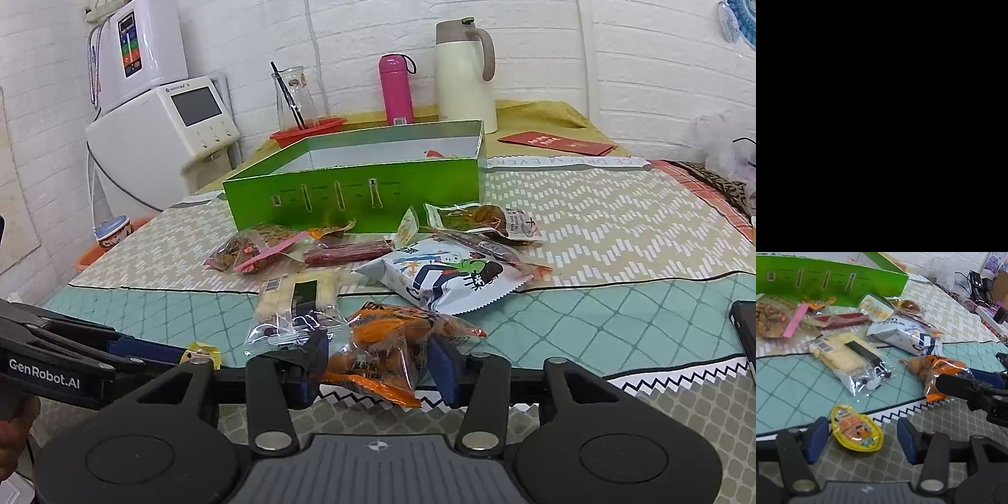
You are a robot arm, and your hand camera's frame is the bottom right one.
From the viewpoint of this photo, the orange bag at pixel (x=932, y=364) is 22.8 centimeters away.
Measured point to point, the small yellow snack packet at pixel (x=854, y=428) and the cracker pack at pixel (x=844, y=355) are 8.2 centimeters apart.
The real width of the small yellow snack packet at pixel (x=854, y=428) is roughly 4.5 centimeters.
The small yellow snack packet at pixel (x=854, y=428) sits 15.9 centimeters from the camera.
